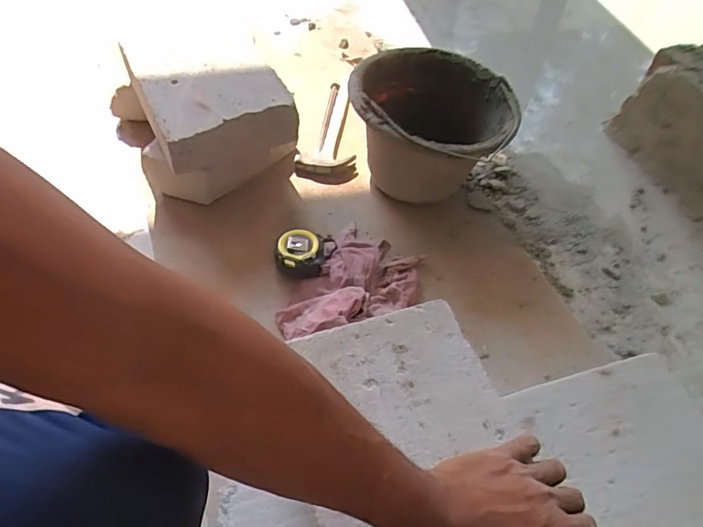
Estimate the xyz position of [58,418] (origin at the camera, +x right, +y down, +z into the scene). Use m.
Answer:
(-0.181, 0.096, 0.308)

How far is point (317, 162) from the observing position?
84.2cm

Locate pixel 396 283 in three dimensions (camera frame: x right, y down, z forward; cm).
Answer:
(6.3, 2.9, 70.0)

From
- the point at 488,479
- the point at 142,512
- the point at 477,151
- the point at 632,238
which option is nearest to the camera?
the point at 142,512

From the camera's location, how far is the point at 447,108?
0.818 meters

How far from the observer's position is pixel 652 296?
2.418 ft

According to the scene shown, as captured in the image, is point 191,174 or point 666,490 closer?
point 666,490

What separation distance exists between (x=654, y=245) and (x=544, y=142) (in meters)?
0.271

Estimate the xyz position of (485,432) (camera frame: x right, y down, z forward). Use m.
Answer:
(0.123, 0.154, 0.455)

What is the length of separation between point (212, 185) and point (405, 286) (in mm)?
322

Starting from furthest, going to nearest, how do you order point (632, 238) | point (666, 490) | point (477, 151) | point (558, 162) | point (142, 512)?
1. point (558, 162)
2. point (632, 238)
3. point (477, 151)
4. point (666, 490)
5. point (142, 512)

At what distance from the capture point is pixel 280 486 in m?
0.321

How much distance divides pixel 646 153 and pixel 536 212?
0.260 m

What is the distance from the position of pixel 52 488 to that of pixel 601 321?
0.684 metres

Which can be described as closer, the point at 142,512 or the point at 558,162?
the point at 142,512

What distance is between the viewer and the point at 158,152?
756 millimetres

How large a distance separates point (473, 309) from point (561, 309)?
130 millimetres

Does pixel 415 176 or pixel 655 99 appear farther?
pixel 655 99

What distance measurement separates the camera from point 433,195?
0.788 meters

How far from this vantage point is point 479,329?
0.684 m

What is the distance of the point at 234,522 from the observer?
18.47 inches

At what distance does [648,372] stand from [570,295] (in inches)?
6.91

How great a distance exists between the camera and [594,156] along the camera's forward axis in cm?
92.2
